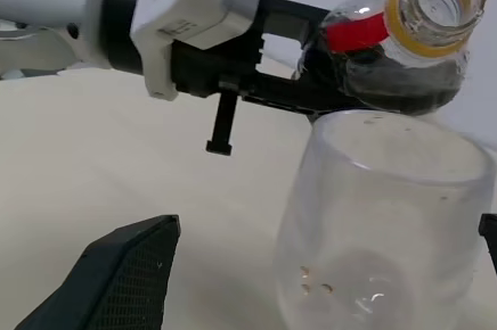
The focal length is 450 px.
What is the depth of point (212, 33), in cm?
16.0
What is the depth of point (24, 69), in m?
0.22
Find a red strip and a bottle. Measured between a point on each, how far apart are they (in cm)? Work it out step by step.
Red strip: at (344, 38), depth ≈ 17.3 cm
Bottle: at (390, 47), depth ≈ 16.4 cm
Difference across the image ≈ 1.7 cm
Depth difference = 17.3 − 16.4 = 0.9 cm
Straight-line distance = √(difference across the image² + depth difference²) = √(1.7² + 0.9²) = 1.9 cm
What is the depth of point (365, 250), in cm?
14.2
